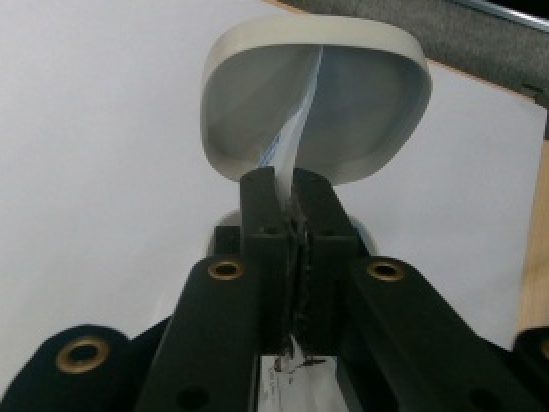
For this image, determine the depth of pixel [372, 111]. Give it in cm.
15.3 centimeters
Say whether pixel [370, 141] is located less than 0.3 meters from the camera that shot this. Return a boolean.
True
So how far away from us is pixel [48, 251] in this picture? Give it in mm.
265 millimeters
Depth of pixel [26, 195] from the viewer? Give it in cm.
27.8 centimeters
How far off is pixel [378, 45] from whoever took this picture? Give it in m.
0.120 meters
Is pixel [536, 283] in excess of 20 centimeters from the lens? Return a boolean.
True
